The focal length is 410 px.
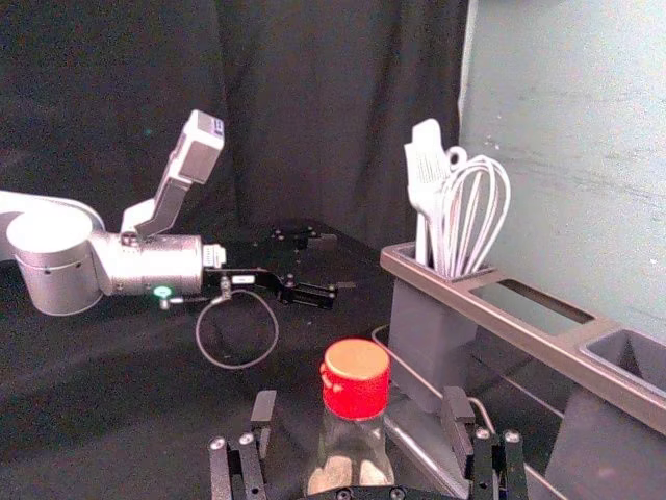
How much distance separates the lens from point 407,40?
81.6 cm

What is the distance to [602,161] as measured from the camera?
2.288 ft

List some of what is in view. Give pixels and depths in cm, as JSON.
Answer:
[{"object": "dark curtain", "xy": [333, 104], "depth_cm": 82.6}]

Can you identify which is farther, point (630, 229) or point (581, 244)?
point (581, 244)

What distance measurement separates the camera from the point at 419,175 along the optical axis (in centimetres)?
29.4

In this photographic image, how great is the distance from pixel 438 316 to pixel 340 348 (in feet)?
0.437

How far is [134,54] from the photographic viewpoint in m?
0.663

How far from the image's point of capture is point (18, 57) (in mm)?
609

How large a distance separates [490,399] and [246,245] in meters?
0.294

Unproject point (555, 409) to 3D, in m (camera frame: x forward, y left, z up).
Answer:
(0.382, -0.210, -0.150)

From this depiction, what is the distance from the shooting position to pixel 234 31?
71.1cm

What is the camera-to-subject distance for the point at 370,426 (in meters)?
0.177

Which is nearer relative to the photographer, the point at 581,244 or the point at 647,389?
the point at 647,389

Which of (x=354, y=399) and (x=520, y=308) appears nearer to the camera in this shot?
(x=354, y=399)

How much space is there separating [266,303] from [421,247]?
27.9 cm

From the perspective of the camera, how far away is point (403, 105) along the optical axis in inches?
34.10

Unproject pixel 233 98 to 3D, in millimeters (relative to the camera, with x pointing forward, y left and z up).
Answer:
(755, 182, 282)

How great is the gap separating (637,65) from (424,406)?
0.652 metres
